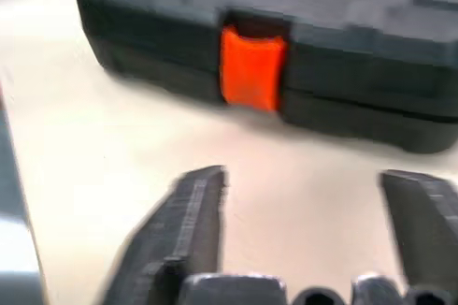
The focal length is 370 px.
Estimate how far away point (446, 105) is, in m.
0.18
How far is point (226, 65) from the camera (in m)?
0.19
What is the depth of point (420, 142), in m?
0.19
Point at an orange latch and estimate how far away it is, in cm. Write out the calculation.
Pixel: (252, 68)
Opposite edges: (245, 105), (254, 38)
Size in the image = √((254 − 245)² + (105 − 38)²) = 68 px
Real size ≈ 3.5 cm
Distance = focal length × real size / size in the image = 370 × 3.5 / 68 = 19.0 cm
